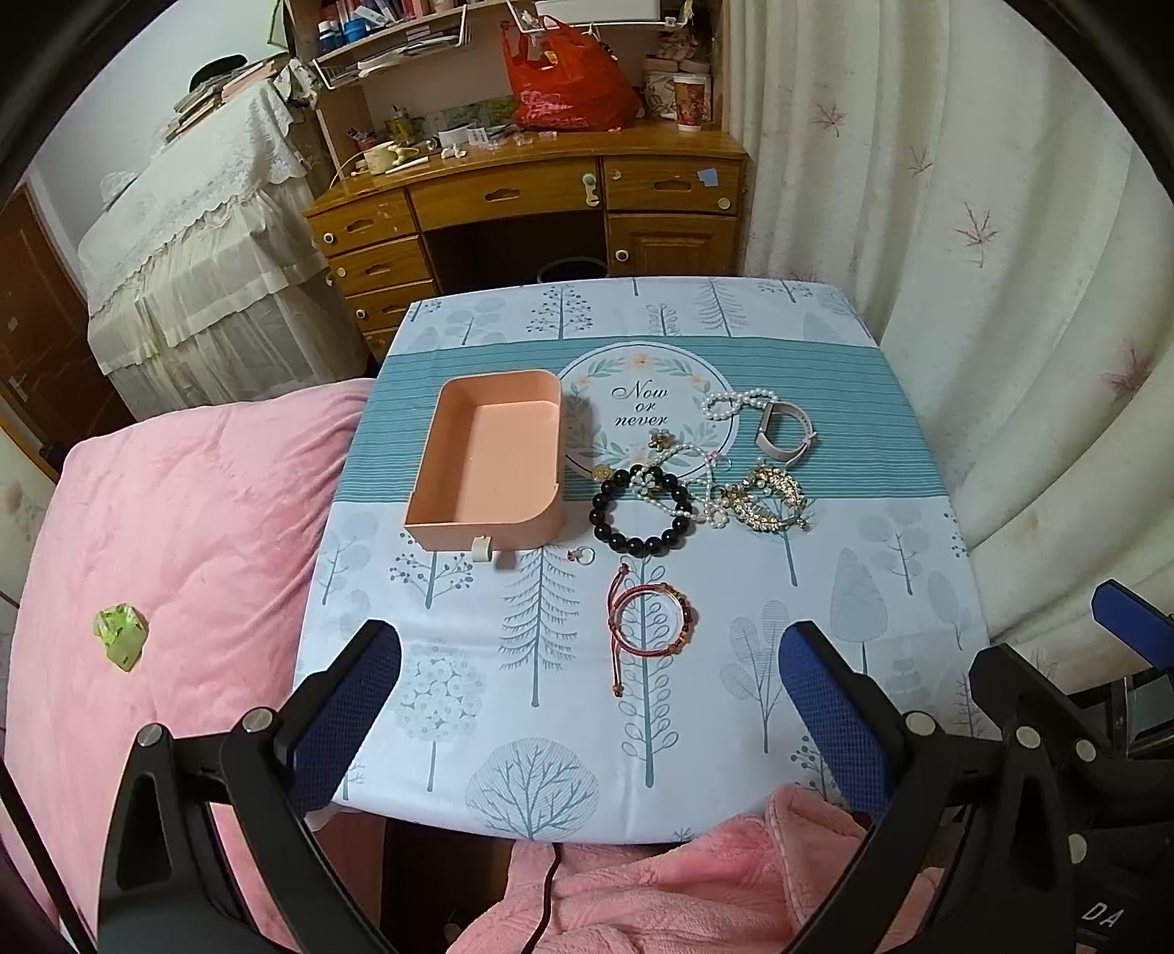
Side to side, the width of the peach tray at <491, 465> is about 133 millimetres.
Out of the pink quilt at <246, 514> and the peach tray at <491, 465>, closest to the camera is the peach tray.
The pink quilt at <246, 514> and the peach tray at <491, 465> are 499 millimetres apart.
